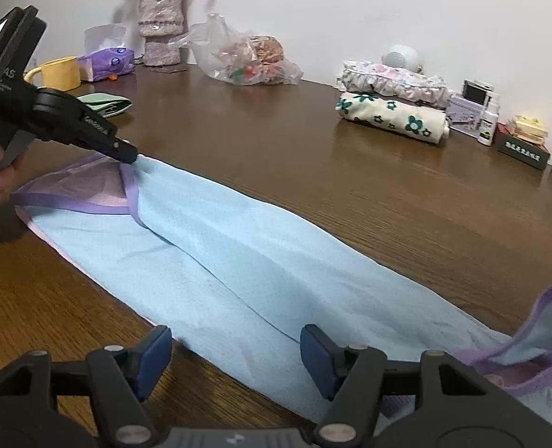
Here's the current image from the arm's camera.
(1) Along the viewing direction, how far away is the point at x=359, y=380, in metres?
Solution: Approximately 0.075 m.
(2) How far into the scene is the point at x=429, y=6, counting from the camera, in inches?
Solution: Approximately 21.8 in.
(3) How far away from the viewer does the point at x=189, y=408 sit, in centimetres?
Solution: Approximately 13.9 cm.
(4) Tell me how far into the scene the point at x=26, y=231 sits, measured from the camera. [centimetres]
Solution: Approximately 23.2 cm.
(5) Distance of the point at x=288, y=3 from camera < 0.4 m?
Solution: No.
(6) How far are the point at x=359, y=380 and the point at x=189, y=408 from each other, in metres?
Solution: Approximately 0.099 m.
